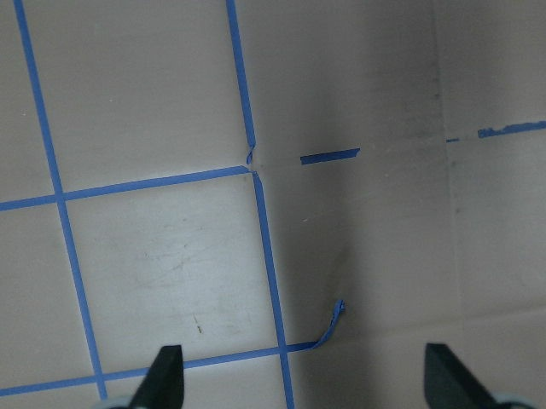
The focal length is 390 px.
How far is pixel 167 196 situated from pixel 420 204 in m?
0.317

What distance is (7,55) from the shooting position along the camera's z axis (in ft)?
1.510

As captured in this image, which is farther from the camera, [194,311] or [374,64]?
[194,311]

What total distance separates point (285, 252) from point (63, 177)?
288 millimetres

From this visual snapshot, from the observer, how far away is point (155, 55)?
1.528 feet

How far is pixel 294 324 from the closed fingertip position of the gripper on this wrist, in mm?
370

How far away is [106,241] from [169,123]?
0.167 metres

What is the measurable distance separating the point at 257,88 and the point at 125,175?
0.633 ft

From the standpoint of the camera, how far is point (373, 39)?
473 mm

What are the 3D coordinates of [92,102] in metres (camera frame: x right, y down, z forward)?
(-0.220, -0.121, 0.471)

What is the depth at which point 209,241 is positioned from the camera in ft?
1.634

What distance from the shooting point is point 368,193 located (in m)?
0.497

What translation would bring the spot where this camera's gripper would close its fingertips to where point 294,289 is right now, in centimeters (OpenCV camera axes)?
(1.2, 5.2, 35.0)

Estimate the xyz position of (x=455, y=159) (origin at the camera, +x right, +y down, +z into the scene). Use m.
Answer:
(0.225, -0.056, 0.495)

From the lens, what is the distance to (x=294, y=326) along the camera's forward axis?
1.696ft

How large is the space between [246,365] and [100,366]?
190 mm

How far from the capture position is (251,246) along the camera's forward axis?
501 millimetres

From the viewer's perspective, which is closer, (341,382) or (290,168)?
(290,168)

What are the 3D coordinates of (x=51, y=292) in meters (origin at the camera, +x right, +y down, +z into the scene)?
(-0.285, 0.113, 0.499)

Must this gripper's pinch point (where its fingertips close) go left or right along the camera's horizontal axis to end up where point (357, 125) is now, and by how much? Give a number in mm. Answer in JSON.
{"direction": "right", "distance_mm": 87}

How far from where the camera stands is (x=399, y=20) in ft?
1.545

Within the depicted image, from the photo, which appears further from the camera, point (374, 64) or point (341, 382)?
point (341, 382)

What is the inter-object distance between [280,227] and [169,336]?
20.3cm

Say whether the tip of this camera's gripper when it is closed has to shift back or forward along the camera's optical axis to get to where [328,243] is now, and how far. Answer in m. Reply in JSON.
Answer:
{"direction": "forward", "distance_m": 0.343}

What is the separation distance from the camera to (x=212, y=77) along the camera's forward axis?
0.471m
